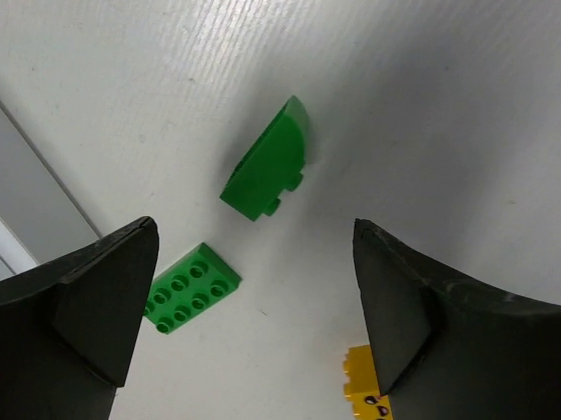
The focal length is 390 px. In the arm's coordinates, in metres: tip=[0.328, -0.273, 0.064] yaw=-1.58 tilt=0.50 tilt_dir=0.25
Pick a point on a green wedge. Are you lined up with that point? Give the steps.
Green wedge: at (266, 165)
Where the gripper would land: (262, 204)
Gap right in the image ≈ 0.002 m
Gap up in the image ≈ 0.018 m
Image right, in the arm's axes = (cos(yaw), sin(yaw)) = (cos(-1.58), sin(-1.58)) = (-0.009, -1.000)
Image up, in the arm's axes = (-sin(yaw), cos(yaw)) = (1.000, -0.009)
Move = gap right × image right + gap up × image up = 0.002 × (-0.009, -1.000) + 0.018 × (1.000, -0.009) = (0.018, -0.002) m
New position = tip + move = (0.328, -0.273) + (0.018, -0.002) = (0.346, -0.275) m
Distance to move = √(0.018² + (-0.002)²) = 0.018 m
Lined up (within 0.02 m)? 0.018 < 0.02, so yes
